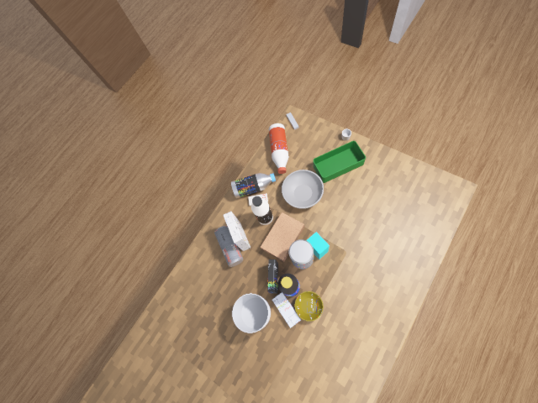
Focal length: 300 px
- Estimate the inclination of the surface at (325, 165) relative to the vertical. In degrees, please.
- 89 deg
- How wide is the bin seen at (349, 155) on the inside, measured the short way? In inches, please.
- 3.2 inches
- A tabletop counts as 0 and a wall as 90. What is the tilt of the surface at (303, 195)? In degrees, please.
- 0 deg
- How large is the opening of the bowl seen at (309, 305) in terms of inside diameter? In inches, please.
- 3.2 inches
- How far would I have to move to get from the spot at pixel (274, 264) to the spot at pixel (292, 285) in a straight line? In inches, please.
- 4.1 inches
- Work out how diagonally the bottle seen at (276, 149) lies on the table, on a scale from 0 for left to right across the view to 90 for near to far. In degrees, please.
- 84 deg
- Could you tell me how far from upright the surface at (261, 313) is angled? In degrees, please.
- 90 deg
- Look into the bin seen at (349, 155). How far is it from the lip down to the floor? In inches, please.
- 1.7 inches
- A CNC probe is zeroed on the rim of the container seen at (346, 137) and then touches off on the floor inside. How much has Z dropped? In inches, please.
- 0.9 inches
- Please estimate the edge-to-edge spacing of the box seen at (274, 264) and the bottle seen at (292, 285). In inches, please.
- 0.5 inches
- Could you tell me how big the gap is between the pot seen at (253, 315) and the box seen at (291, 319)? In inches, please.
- 0.7 inches
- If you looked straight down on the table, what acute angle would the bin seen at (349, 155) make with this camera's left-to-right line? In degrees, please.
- 23 deg
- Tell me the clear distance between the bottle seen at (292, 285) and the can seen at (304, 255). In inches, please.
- 1.4 inches
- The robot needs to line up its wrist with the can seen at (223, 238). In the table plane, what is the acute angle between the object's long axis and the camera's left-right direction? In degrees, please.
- 64 deg
